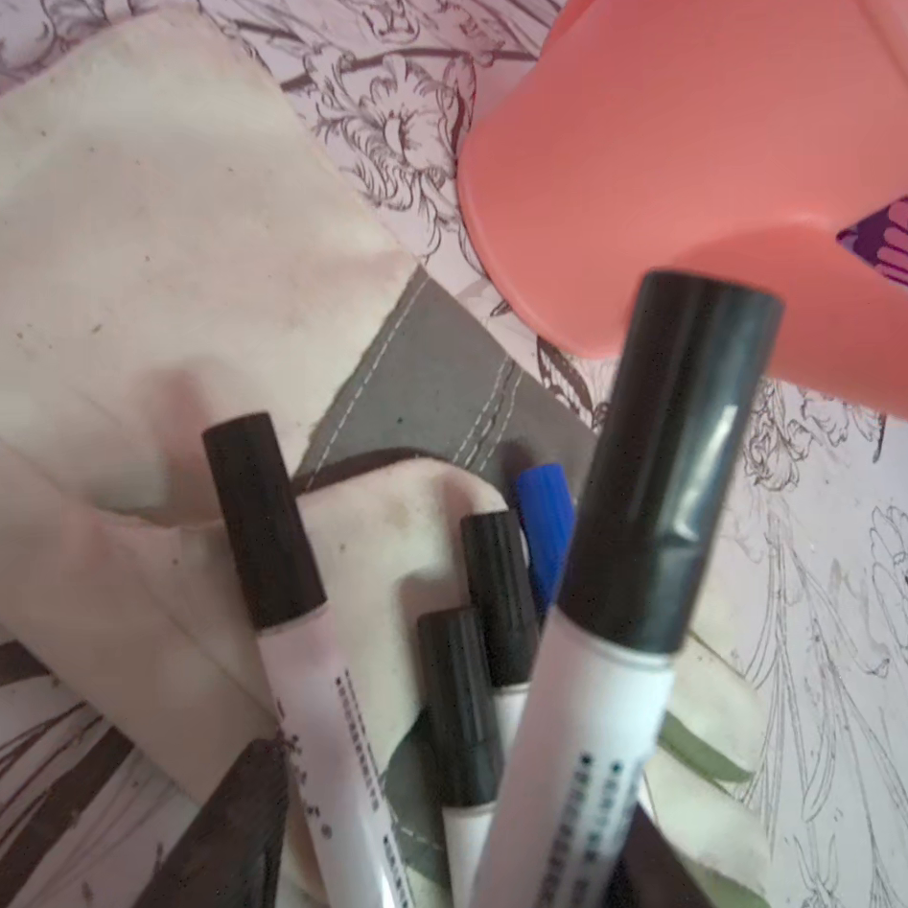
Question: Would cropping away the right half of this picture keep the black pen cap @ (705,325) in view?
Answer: No.

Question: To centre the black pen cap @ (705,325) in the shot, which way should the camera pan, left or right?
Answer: Right.

